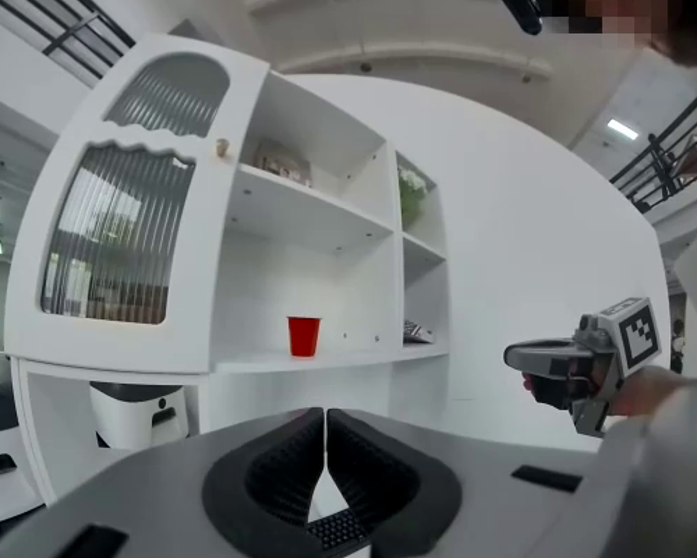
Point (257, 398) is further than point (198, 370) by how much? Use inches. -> 27.6 in
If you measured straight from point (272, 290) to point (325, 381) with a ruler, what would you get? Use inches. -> 26.2 in
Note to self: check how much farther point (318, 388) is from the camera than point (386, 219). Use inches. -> 15.4 in
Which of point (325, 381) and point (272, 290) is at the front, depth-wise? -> Point (272, 290)
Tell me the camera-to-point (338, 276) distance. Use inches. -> 27.4 in
